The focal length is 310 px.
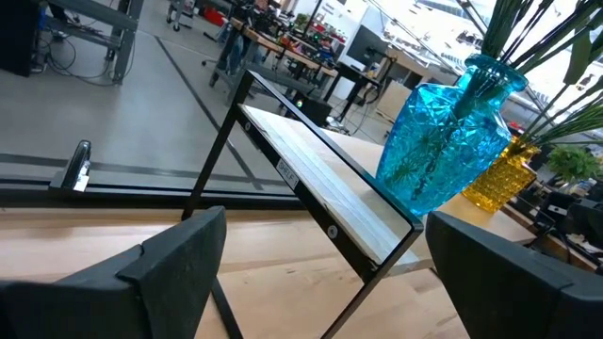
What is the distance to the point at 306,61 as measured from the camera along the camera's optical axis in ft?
11.38

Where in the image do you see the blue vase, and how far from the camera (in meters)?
(443, 150), 0.221 meters

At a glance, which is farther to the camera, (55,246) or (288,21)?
(288,21)

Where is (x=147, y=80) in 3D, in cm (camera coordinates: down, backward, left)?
(-87.4, -289.0, 149.0)

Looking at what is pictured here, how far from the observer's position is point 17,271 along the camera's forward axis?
214 mm

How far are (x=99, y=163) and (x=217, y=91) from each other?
2.18m

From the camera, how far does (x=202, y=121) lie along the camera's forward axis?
272.1 cm

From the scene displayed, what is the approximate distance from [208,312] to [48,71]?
2.77 meters

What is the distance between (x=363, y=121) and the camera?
457.3cm

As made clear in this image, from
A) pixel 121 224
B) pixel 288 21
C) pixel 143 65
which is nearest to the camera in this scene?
pixel 121 224

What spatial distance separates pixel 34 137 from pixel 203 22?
416.1cm

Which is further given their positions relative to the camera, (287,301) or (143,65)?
(143,65)

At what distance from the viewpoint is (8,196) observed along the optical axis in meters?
0.25

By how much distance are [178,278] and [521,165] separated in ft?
1.48

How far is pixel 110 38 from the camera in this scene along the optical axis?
2.40 metres

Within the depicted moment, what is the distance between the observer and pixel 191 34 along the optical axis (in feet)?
15.58

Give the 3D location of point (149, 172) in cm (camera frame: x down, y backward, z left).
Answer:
(0.4, -176.4, 89.6)

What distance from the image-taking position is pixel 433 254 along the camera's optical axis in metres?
0.10
